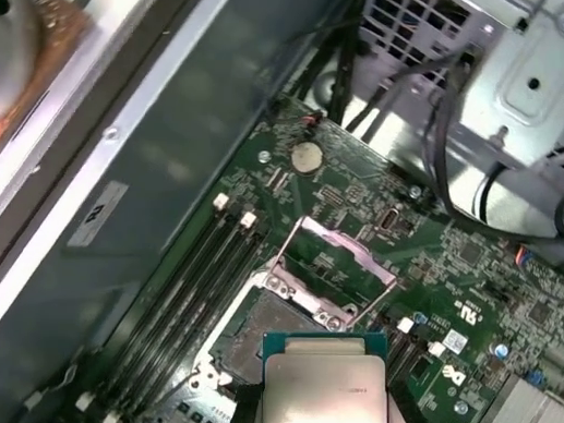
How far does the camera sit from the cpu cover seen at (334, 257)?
Around 27.7 centimetres
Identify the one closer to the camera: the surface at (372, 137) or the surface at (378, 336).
The surface at (378, 336)
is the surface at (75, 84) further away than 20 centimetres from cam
Yes
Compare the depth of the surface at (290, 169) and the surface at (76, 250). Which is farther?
The surface at (290, 169)
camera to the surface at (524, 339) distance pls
Around 26.6 centimetres
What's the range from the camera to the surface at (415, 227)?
Around 27.7 centimetres
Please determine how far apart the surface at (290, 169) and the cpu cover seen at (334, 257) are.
Around 6.4 centimetres
